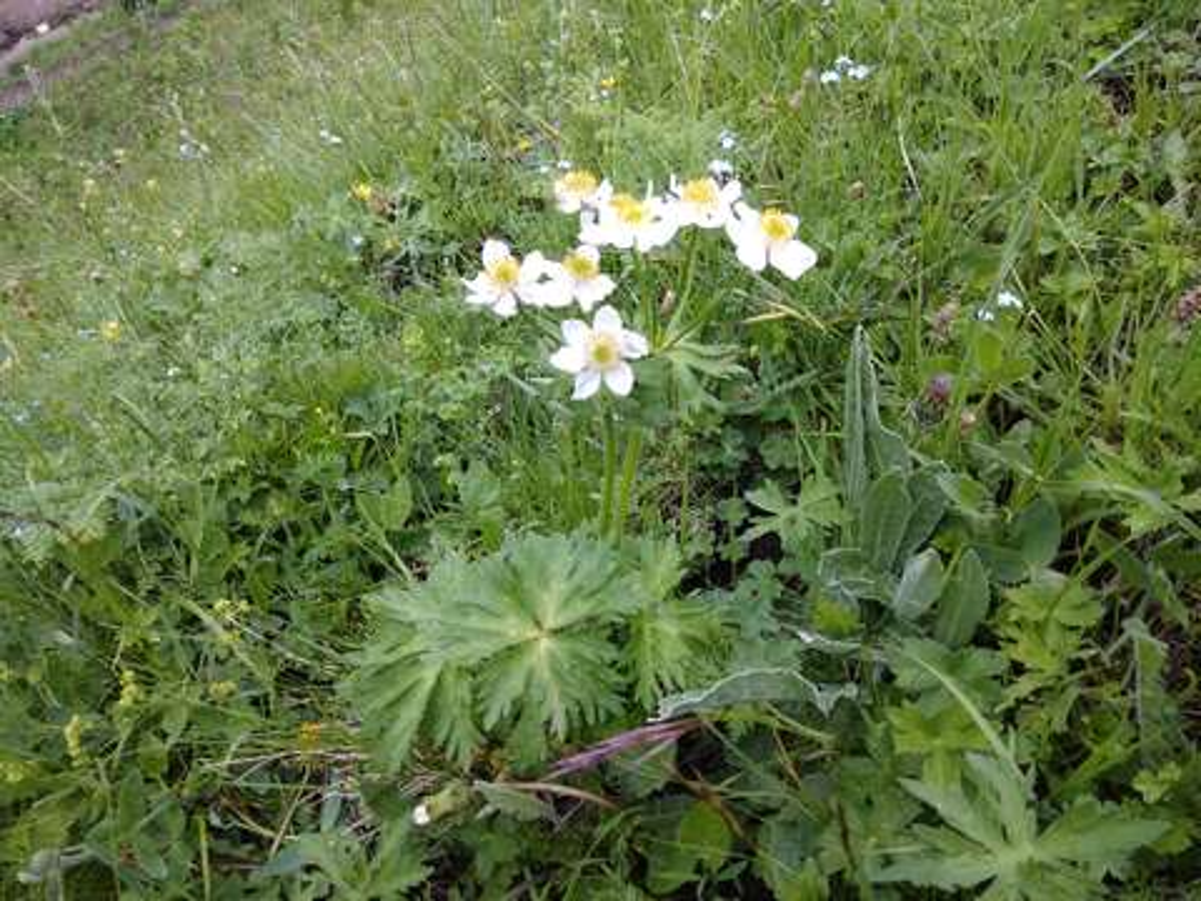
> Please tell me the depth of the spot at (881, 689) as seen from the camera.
Roughly 50.9 centimeters.
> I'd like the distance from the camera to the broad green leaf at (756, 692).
Roughly 48.6 centimeters.
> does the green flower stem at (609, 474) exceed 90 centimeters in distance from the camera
No.
